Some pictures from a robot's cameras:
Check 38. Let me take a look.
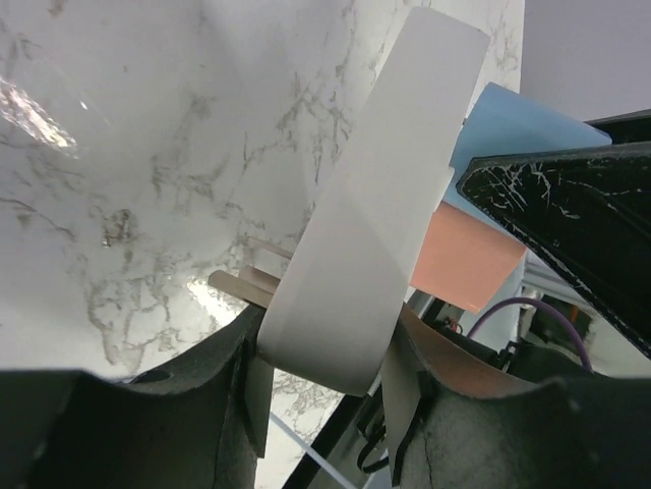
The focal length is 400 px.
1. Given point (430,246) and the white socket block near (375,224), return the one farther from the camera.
Point (430,246)
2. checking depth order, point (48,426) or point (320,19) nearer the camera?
Point (48,426)
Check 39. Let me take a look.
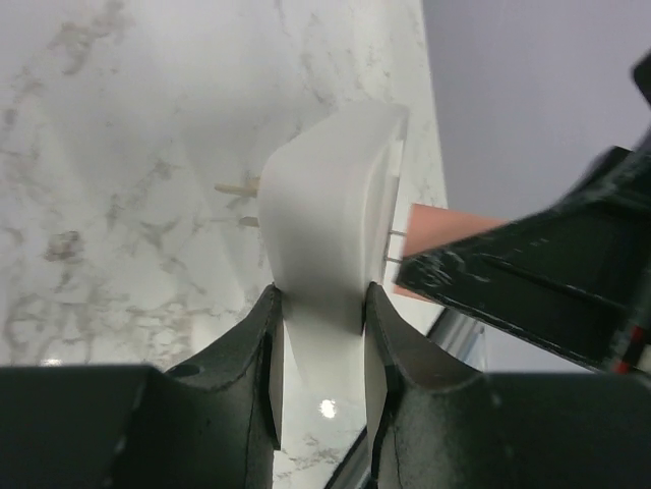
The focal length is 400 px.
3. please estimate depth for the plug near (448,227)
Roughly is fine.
170 mm
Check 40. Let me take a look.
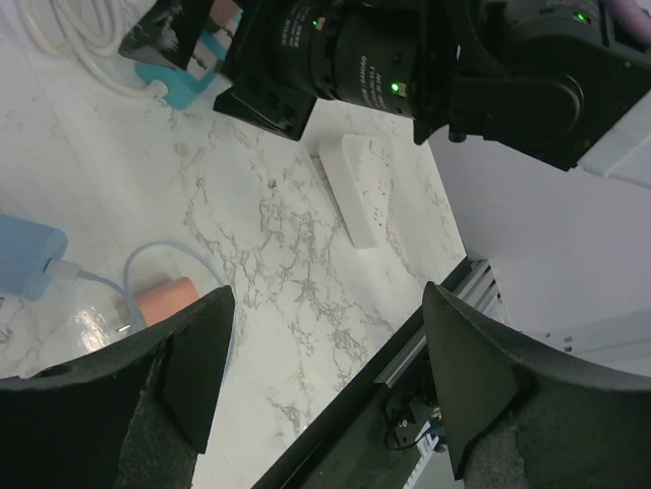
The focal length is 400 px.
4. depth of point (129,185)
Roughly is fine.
301 mm
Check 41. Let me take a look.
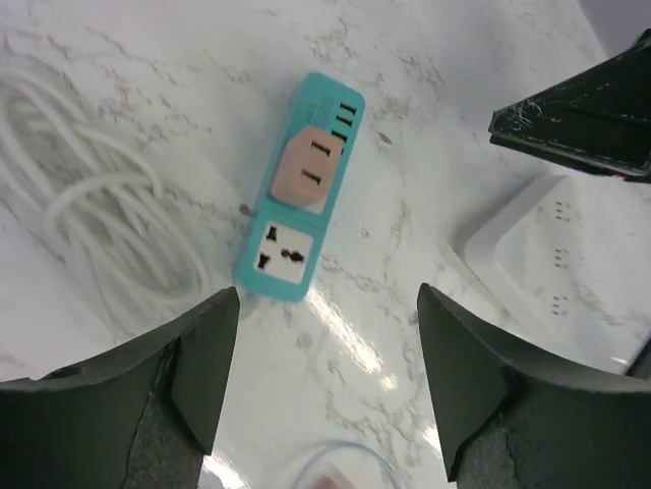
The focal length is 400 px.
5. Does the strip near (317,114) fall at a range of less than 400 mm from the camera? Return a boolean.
True
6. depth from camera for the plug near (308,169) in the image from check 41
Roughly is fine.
226 mm
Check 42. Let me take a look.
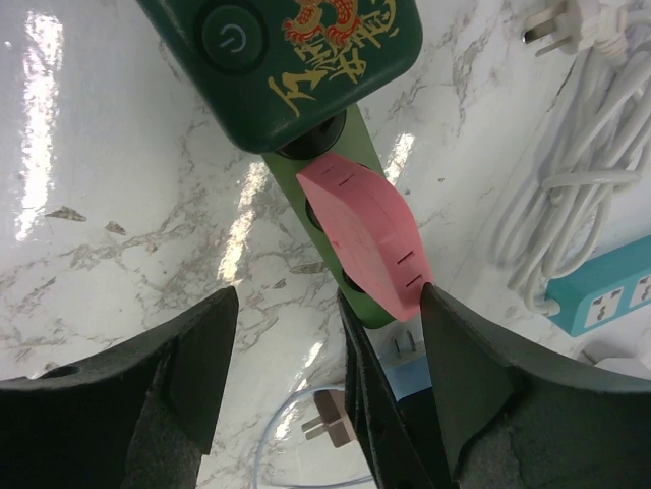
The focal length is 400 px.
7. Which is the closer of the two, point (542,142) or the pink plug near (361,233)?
The pink plug near (361,233)
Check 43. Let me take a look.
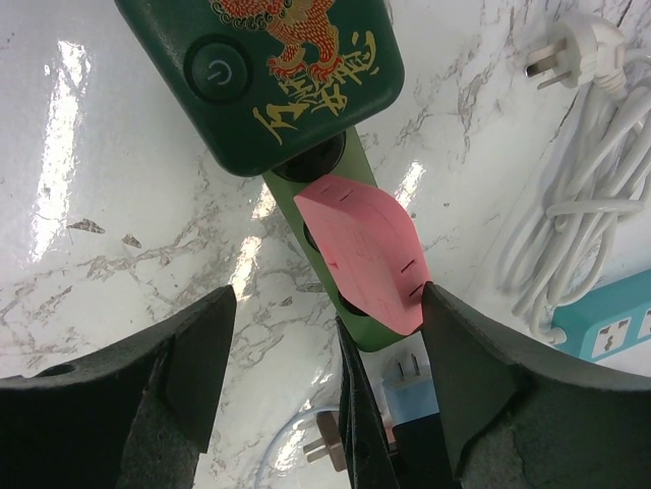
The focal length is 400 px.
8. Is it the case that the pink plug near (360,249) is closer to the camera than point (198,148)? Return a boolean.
True
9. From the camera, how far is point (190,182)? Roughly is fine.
191 mm
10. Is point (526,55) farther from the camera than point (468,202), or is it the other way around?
Point (468,202)
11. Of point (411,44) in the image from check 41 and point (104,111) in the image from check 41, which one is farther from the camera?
Point (411,44) in the image from check 41
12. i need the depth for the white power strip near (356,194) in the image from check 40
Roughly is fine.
432 mm
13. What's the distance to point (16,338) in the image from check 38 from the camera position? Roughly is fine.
119 mm
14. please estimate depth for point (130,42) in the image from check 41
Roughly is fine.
264 mm
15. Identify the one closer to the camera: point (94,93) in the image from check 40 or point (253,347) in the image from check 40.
Point (94,93) in the image from check 40
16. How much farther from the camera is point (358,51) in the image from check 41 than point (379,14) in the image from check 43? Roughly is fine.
207 mm
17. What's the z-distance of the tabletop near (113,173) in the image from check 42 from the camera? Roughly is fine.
174 mm
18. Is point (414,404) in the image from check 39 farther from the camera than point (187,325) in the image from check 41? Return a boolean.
False
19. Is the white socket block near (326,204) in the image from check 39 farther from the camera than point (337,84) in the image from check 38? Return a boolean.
False
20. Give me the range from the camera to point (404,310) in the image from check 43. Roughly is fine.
155 mm
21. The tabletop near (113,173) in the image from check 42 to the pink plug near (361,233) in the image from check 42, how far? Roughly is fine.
114 mm
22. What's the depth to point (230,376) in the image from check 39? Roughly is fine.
71 mm
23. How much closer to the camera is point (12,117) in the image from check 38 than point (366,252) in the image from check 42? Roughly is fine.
48 mm
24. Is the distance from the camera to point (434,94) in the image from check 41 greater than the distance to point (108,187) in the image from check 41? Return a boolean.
True
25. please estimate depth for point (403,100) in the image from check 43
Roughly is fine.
207 mm
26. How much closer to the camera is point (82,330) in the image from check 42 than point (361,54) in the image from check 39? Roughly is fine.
86 mm
